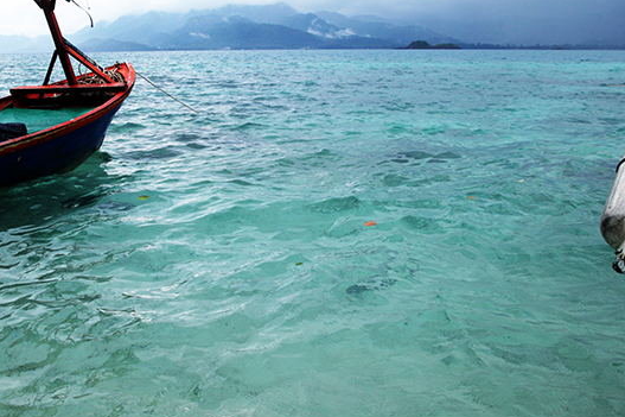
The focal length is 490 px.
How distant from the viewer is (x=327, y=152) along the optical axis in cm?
1147

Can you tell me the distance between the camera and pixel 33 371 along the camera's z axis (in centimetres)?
387

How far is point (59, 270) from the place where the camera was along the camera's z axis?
5559 mm

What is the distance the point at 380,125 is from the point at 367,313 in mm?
11423

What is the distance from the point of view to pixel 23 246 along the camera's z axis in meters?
6.19

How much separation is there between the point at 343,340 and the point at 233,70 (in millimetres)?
51195

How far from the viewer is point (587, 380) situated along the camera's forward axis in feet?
12.9

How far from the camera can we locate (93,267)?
5.65 m

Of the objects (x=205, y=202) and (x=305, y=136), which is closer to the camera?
(x=205, y=202)

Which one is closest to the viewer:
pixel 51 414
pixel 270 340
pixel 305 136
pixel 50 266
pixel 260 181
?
pixel 51 414

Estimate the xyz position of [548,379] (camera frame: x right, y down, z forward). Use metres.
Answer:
(1.77, 1.28, 3.94)

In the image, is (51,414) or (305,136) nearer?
(51,414)

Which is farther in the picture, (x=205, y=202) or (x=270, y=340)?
(x=205, y=202)

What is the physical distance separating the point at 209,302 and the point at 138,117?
14305 mm

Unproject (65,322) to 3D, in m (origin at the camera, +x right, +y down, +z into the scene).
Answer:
(-2.29, 1.05, 4.51)

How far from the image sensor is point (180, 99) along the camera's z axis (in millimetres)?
23852

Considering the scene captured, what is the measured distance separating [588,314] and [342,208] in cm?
364

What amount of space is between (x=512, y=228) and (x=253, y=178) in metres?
4.62

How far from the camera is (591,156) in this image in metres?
11.6

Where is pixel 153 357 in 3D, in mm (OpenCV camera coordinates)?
(-1325, 1223, 4110)

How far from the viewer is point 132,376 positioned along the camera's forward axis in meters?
3.87

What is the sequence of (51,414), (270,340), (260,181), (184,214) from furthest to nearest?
(260,181), (184,214), (270,340), (51,414)

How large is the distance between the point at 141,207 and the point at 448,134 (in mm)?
9373
